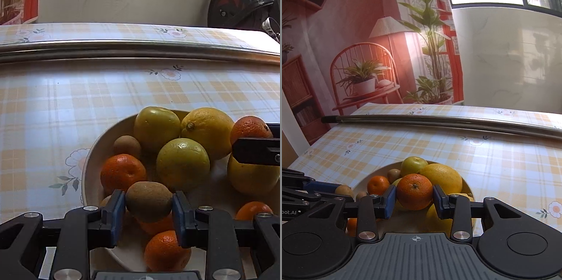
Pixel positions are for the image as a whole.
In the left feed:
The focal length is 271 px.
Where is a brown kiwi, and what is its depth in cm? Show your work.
Position in the image: (149, 200)
Endpoints: (148, 182), (148, 223)
Span in pixels = 223 - 182 = 41 px
Actual span ~ 2.3 cm
Distance from the camera = focal length * actual span / span in pixels = 271 * 2.3 / 41 = 15.2 cm
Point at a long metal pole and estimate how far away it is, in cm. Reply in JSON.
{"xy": [116, 49], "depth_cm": 38.3}
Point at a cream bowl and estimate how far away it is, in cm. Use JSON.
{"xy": [89, 163], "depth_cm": 22.2}
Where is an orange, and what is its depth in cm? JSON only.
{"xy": [250, 128], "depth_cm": 19.2}
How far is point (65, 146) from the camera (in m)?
0.26
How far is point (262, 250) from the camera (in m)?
0.08
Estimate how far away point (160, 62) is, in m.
0.42
